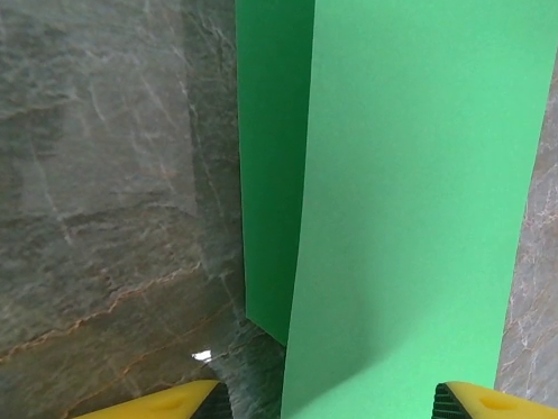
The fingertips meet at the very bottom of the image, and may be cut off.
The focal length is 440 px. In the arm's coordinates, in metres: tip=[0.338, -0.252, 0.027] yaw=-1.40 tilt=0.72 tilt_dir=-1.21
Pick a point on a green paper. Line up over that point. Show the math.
Green paper: pixel (274, 0)
Spot straight below the gripper: (322, 395)
Offset right in the picture ~ -0.003 m
Offset up in the picture ~ 0.077 m
Picture right, in the arm's axes = (cos(yaw), sin(yaw)) = (cos(-1.40), sin(-1.40)) = (0.170, -0.985)
Picture up, in the arm's axes = (-sin(yaw), cos(yaw)) = (0.985, 0.170)
Move = offset right * picture right + offset up * picture up = -0.003 * (0.170, -0.985) + 0.077 * (0.985, 0.170) = (0.075, 0.016) m
Target = tip + move = (0.338, -0.252) + (0.075, 0.016) = (0.413, -0.236) m
Distance to move = sqrt(0.075**2 + 0.016**2) = 0.077 m
Already lined up (within 0.02 m)? 0.077 >= 0.02, so no
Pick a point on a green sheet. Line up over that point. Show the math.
Green sheet: pixel (433, 57)
Spot straight below the gripper: (322, 395)
Offset right in the picture ~ 0.032 m
Offset up in the picture ~ 0.069 m
Picture right, in the arm's axes = (cos(yaw), sin(yaw)) = (cos(-1.40), sin(-1.40)) = (0.170, -0.985)
Picture up, in the arm's axes = (-sin(yaw), cos(yaw)) = (0.985, 0.170)
Move = offset right * picture right + offset up * picture up = 0.032 * (0.170, -0.985) + 0.069 * (0.985, 0.170) = (0.073, -0.020) m
Target = tip + move = (0.338, -0.252) + (0.073, -0.020) = (0.411, -0.272) m
Distance to move = sqrt(0.073**2 + (-0.020)**2) = 0.076 m
Already lined up (within 0.02 m)? 0.076 >= 0.02, so no
